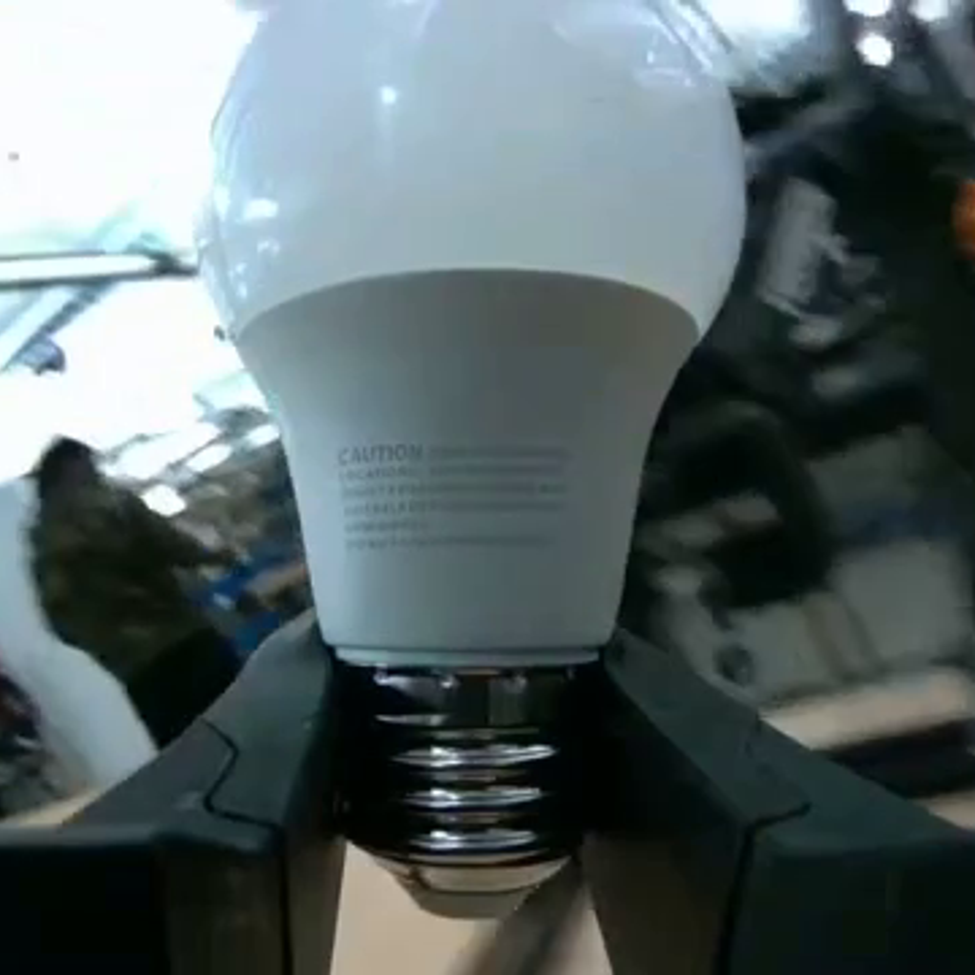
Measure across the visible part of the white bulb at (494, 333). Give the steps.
Physical size ≈ 4.8 cm
Opposite edges: (231, 333), (700, 333)
Apparent size = 700 − 231 = 469 px
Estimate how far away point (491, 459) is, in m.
0.08
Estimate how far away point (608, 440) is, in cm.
8.7
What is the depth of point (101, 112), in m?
3.29
